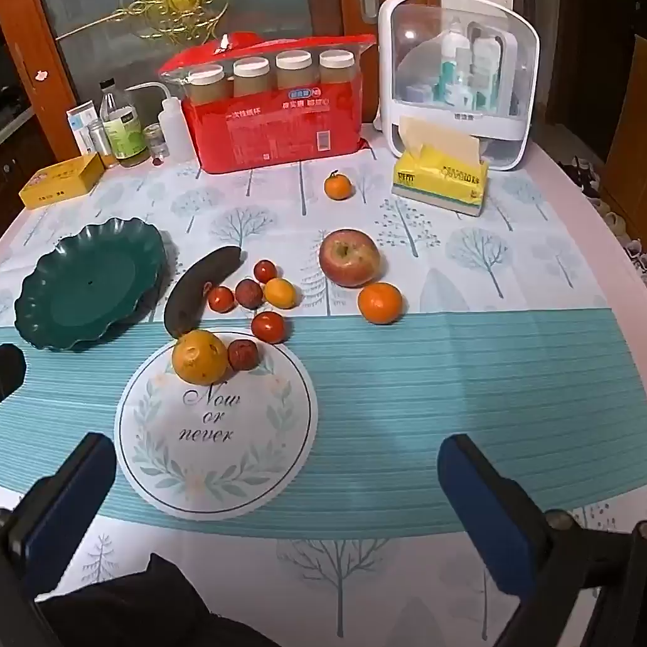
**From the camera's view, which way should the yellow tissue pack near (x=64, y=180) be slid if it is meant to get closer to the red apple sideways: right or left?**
right

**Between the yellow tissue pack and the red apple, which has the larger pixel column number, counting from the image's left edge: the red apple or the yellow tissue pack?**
the red apple

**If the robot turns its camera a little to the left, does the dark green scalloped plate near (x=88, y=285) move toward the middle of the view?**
yes

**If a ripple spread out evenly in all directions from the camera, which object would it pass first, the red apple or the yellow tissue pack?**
the red apple

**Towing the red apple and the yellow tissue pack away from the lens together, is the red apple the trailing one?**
yes

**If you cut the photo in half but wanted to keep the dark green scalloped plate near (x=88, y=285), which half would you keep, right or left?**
left

